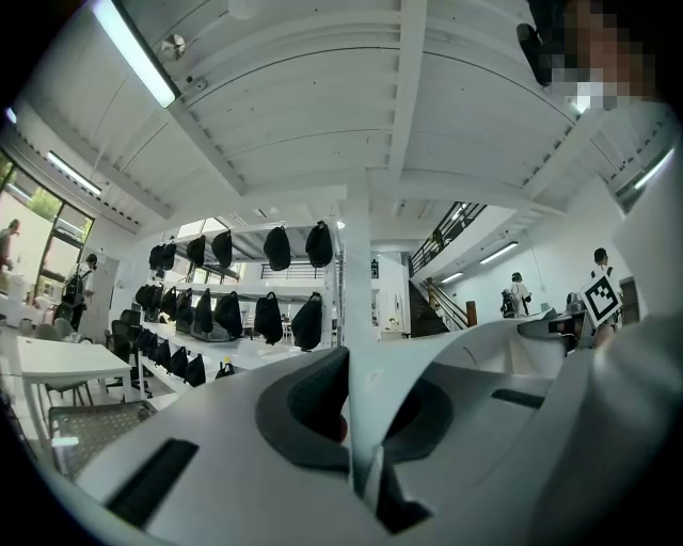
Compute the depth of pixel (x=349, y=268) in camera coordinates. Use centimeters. 133.6 cm.
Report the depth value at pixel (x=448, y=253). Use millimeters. 3917 mm.
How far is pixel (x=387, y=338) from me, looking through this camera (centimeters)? 289.2 cm.
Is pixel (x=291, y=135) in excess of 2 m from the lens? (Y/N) N.
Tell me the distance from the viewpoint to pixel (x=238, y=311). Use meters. 0.810 m.
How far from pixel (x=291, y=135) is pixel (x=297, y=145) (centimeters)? 11.9 cm.
